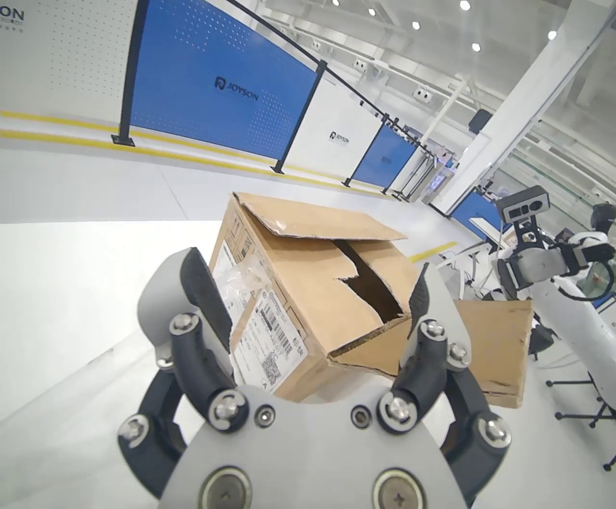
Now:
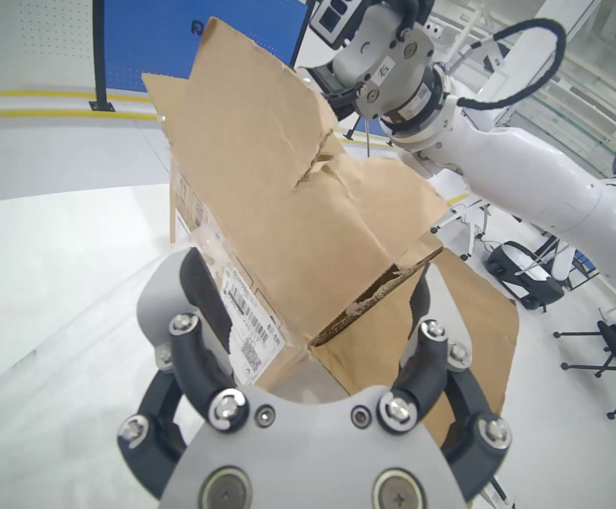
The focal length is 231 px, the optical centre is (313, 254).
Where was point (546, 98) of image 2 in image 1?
[526, 157]
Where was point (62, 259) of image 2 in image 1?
[112, 279]
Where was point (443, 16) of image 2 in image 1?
[432, 84]
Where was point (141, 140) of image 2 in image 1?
[156, 175]
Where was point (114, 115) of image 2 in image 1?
[134, 150]
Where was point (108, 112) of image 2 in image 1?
[128, 146]
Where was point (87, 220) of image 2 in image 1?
[134, 245]
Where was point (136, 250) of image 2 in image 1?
hidden
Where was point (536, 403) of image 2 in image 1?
[532, 454]
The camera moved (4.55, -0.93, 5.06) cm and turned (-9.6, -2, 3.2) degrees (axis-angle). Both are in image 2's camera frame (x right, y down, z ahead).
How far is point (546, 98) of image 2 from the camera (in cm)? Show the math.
In image 1: (526, 157)
Lens distortion: too large to triangulate
Depth by eye: about 514.3 cm
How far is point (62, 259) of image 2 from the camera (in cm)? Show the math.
In image 1: (112, 279)
Lens distortion: too large to triangulate
Depth by eye: about 26.2 cm
